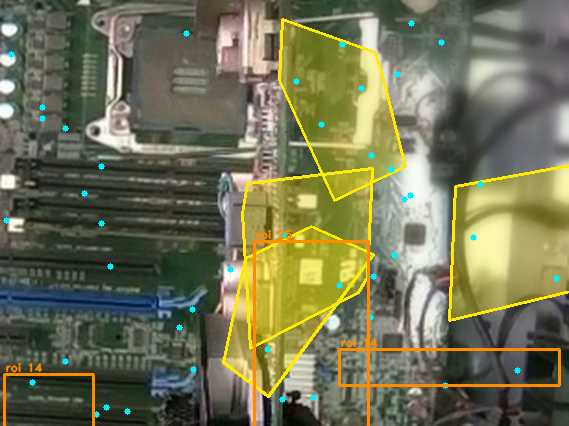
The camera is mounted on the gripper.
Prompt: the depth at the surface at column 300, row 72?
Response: Approximately 37.3 centimeters

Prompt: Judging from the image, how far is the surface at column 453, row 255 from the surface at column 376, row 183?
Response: Approximately 5.5 centimeters

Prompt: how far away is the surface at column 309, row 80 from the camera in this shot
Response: Approximately 37.4 centimeters

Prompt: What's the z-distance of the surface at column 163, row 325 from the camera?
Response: Approximately 37.5 centimeters

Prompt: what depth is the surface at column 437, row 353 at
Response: Approximately 39.4 centimeters

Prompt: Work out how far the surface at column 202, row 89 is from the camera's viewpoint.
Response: Approximately 36.7 centimeters

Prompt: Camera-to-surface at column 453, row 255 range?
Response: Approximately 39.0 centimeters

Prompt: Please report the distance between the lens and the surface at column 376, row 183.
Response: Approximately 38.3 centimeters

